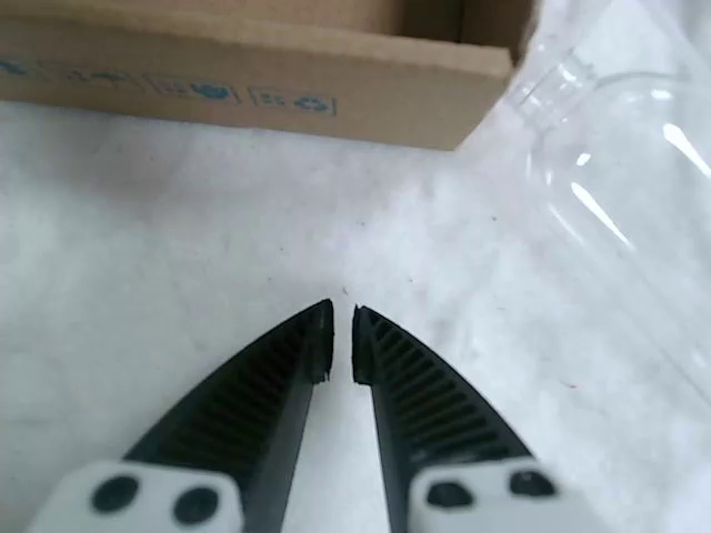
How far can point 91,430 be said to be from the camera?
152 mm

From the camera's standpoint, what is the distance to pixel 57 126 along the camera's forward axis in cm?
15.9

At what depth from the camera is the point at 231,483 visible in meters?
0.08

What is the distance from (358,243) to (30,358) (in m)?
0.10

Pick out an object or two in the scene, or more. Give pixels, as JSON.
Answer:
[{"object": "clear bottle", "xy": [622, 189]}, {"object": "box wall", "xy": [223, 81]}]

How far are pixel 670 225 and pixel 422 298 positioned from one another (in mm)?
84

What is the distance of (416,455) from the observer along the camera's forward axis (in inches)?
3.56

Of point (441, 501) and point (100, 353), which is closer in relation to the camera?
point (441, 501)

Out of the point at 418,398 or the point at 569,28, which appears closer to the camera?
the point at 418,398

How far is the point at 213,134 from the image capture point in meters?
0.16

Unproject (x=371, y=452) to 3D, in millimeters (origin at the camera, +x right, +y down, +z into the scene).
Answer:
(2, 58, 156)

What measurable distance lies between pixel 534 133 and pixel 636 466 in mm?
110

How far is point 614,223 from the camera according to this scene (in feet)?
0.53

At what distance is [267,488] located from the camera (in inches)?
3.56

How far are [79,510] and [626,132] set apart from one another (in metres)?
0.17

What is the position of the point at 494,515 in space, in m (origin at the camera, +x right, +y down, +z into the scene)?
(0.019, 0.038, 0.076)

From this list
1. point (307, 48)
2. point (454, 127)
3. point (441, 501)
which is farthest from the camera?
point (454, 127)

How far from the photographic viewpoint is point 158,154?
0.524ft
